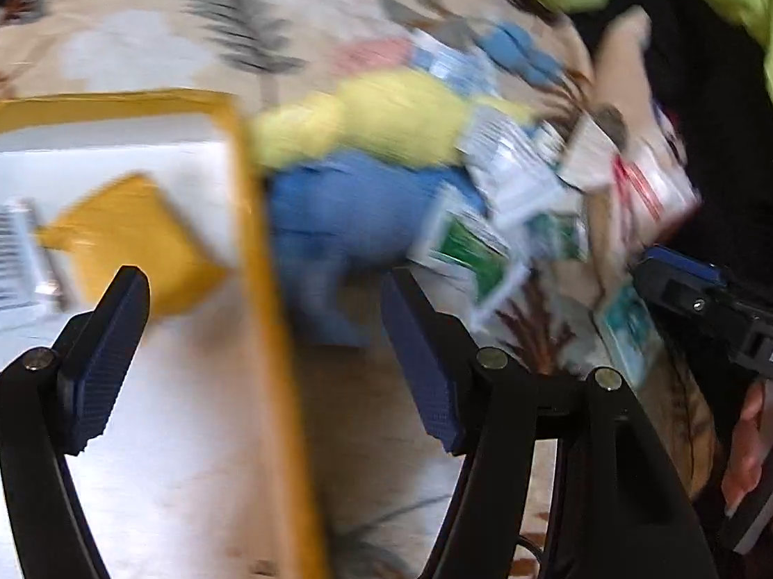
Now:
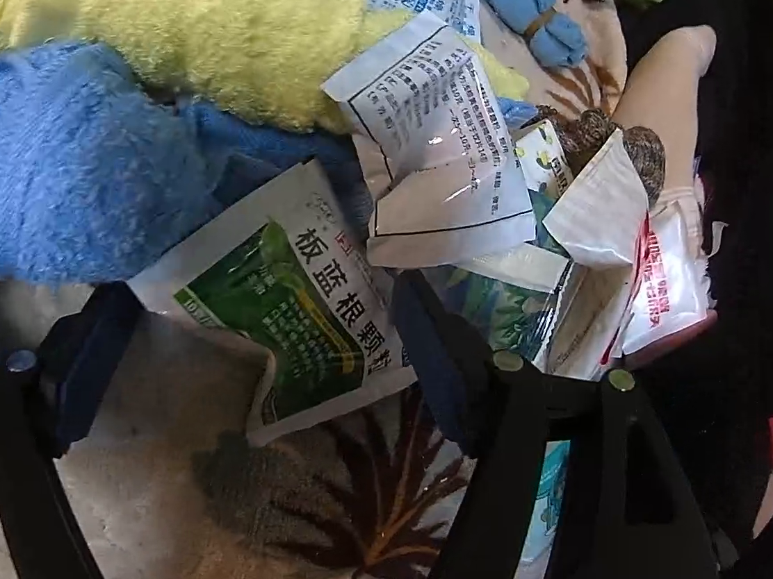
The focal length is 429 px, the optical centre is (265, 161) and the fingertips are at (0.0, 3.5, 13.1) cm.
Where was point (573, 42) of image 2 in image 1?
[550, 68]
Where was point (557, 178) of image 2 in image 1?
[560, 151]
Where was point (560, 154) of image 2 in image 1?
[559, 139]
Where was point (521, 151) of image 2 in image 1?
[537, 146]
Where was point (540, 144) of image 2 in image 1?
[544, 136]
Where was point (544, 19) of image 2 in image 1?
[529, 59]
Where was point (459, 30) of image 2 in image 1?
[489, 94]
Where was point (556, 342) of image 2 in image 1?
[592, 237]
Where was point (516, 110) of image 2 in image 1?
[529, 128]
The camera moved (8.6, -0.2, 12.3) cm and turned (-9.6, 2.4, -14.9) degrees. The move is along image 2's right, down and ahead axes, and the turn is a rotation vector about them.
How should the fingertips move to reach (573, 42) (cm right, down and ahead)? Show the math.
Same point in image 1: (550, 68)
Lens distortion: too large to triangulate
Estimated depth ≈ 19.1 cm
Right of the camera ≈ 17.5 cm
Down from the camera ≈ -6.8 cm
From the fingertips = (right, down, depth) − fingertips = (17.5, -6.8, 19.1) − (0.0, 3.5, 13.1) = (17.5, -10.3, 6.0) cm
Would closing now pinch that exact spot? no
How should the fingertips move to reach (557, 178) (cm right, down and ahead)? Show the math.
Same point in image 1: (560, 151)
Lens distortion: too large to triangulate
Estimated depth ≈ 15.8 cm
Right of the camera ≈ 12.9 cm
Down from the camera ≈ 0.8 cm
From the fingertips = (right, down, depth) − fingertips = (12.9, 0.8, 15.8) − (0.0, 3.5, 13.1) = (12.9, -2.7, 2.7) cm
Would closing now pinch that exact spot? no
